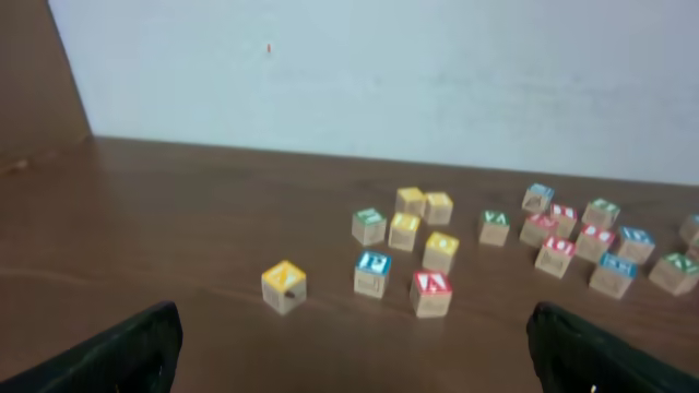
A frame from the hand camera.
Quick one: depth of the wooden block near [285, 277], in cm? 32.1cm
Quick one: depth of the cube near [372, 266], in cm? 33.8cm
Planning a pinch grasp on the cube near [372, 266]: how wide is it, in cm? 3.0cm
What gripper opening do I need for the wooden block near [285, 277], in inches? 1.7in
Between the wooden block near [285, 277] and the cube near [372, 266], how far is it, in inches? 3.2in
